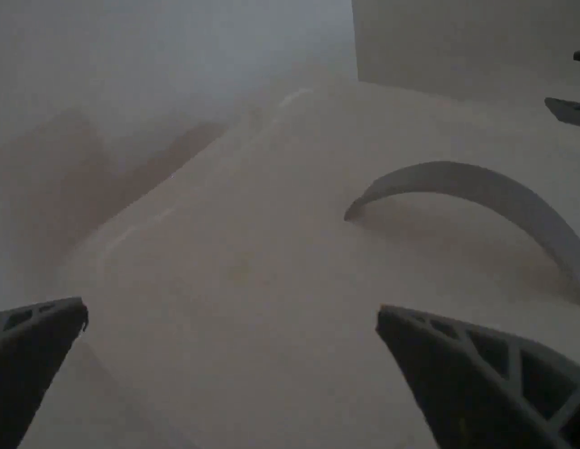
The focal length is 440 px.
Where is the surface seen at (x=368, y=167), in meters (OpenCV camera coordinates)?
(0.053, -0.037, 0.297)

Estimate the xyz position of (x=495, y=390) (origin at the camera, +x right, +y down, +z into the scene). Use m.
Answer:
(0.035, 0.028, 0.075)

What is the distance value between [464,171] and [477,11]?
47.7cm

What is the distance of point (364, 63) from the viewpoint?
0.751 meters

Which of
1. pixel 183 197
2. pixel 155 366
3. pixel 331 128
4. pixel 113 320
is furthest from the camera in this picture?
pixel 331 128

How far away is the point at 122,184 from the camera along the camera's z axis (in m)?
0.482

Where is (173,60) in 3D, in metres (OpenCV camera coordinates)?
(-0.129, -0.186, 0.472)

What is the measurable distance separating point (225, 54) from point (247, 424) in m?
0.457

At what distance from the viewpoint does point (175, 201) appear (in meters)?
0.296

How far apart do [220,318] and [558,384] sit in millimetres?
171

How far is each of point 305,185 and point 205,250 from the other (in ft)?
0.263

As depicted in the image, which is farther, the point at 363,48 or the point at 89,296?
the point at 363,48

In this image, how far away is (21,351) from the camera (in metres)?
0.079

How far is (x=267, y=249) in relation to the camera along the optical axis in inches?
10.00

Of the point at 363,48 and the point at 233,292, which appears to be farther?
the point at 363,48

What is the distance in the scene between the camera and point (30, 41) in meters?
0.345

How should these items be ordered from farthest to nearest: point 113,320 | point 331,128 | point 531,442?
1. point 331,128
2. point 113,320
3. point 531,442

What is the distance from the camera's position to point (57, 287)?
0.462 m

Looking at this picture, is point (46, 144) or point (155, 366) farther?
point (46, 144)

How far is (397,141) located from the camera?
315 mm

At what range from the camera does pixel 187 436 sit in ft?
0.619

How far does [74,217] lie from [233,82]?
264 millimetres

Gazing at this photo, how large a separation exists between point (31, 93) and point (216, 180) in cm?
21.4
